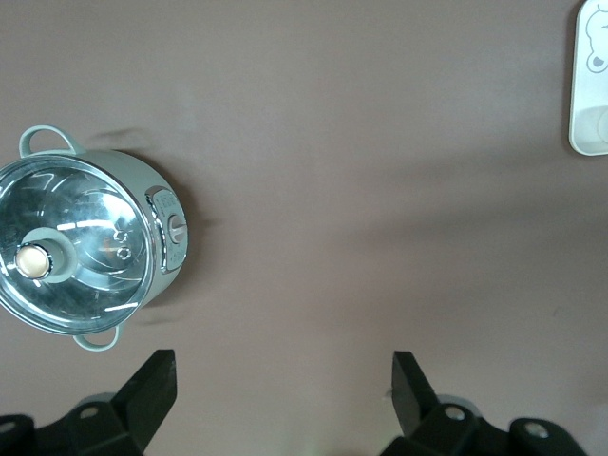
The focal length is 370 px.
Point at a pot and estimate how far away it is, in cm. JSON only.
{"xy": [93, 235], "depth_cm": 52.9}
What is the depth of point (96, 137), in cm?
57.6
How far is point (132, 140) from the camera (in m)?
0.575
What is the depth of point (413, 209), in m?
0.583
